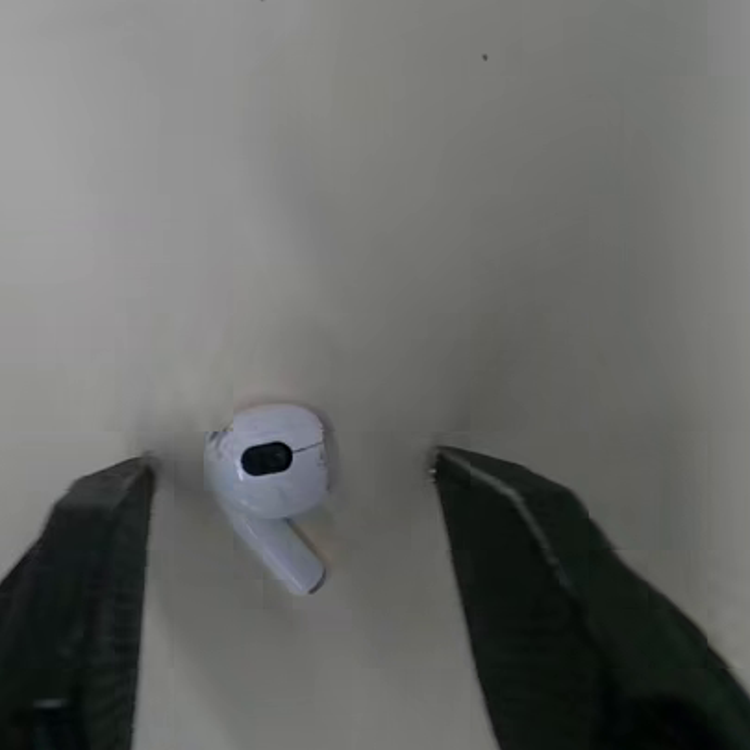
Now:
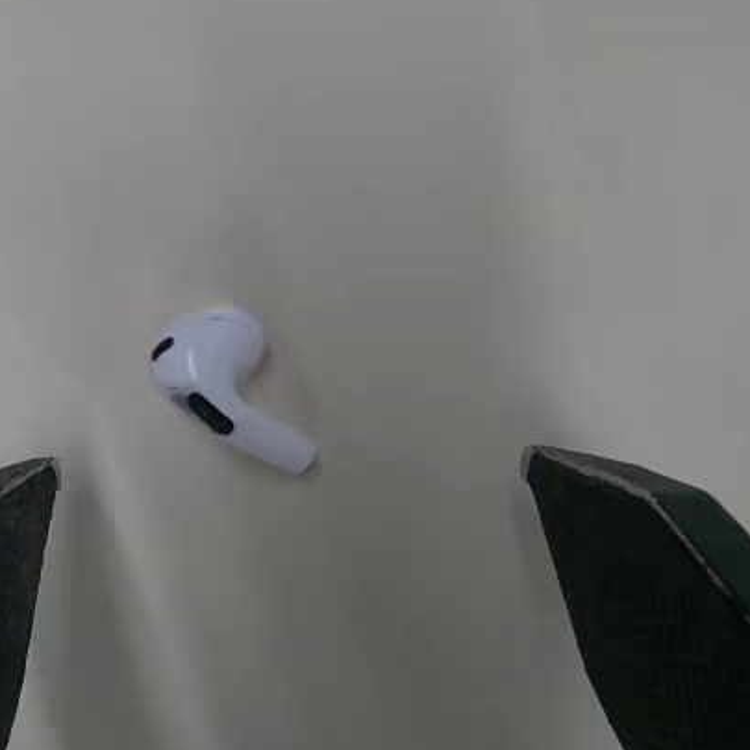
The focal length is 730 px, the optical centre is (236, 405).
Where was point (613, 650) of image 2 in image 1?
on the gripper
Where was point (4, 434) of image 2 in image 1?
[212, 178]
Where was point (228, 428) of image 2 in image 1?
moved
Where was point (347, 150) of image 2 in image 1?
out of view
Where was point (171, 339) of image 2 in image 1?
moved
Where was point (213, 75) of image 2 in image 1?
out of view
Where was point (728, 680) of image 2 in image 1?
on the gripper
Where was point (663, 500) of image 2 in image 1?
on the gripper
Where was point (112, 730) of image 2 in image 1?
[352, 546]
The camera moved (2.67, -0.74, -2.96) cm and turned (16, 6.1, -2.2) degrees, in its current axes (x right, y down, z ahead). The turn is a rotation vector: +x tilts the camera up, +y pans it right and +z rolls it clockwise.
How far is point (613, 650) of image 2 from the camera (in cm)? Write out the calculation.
Same point in image 1: it moves with the camera, so can't triangulate
Depth by eye ≈ 7.9 cm
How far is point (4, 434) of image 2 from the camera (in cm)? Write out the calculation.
Same point in image 1: (212, 178)
Lens distortion: small
Corrected for the turn = (212, 178) rotated by (-16, -6.1, 2.2) degrees = (141, 386)
Disparity in x = 141 − 4 = 137 px
Pixels from centre = 141 − 236 = -95 px
Depth = (focal length × move right − pixels from centre × move ahead) ÷ disparity = (730 × 2.67 − (-95) × (-2.96)) ÷ 137 = (1949.1 − 281.2) ÷ 137 = 1667.9 ÷ 137 = 12.2 cm
